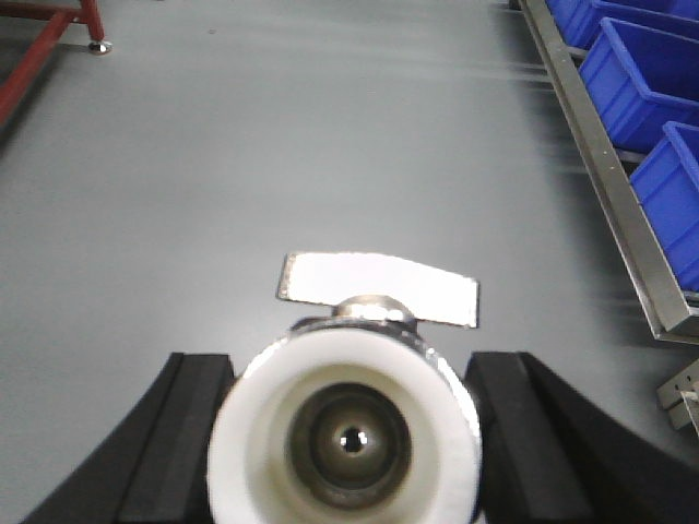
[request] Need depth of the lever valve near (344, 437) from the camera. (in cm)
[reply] 11.4 cm
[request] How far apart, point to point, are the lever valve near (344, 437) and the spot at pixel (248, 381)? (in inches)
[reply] 1.1 in
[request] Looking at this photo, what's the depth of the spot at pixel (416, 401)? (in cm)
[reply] 10.2 cm
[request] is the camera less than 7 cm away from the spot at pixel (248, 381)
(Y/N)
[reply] N
